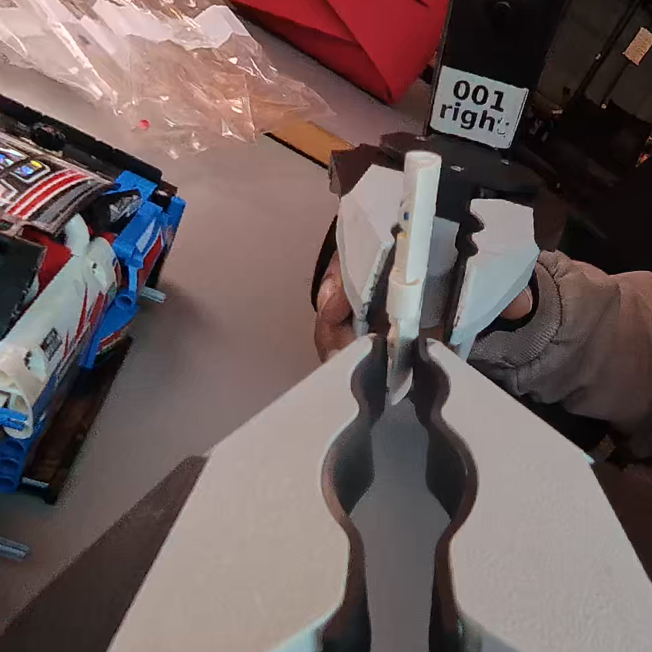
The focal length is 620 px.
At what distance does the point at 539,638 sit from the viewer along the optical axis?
0.063 metres

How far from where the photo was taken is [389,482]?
11.39 inches

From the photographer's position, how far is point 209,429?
0.885ft

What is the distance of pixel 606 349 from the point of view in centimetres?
37.3

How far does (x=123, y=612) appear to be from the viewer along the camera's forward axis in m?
0.072

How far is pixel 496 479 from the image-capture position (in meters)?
0.087

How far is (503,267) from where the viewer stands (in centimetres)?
19.6

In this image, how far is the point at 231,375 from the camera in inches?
12.19
